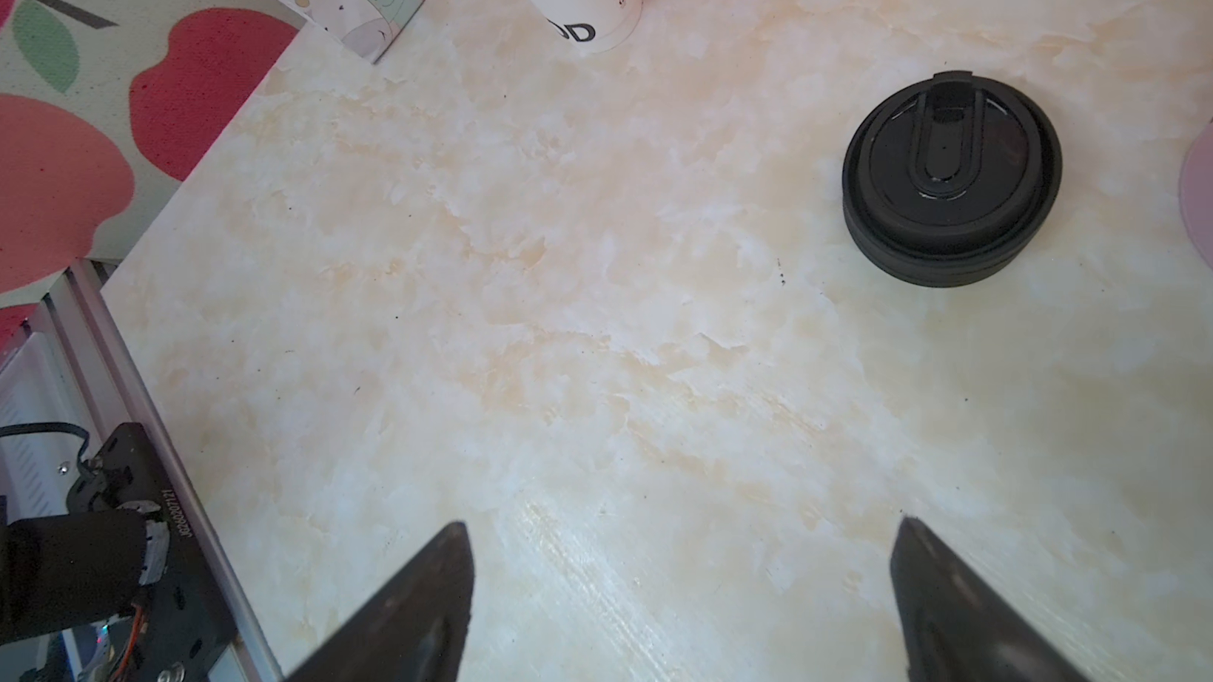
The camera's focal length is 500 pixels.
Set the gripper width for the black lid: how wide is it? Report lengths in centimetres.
8.7 cm
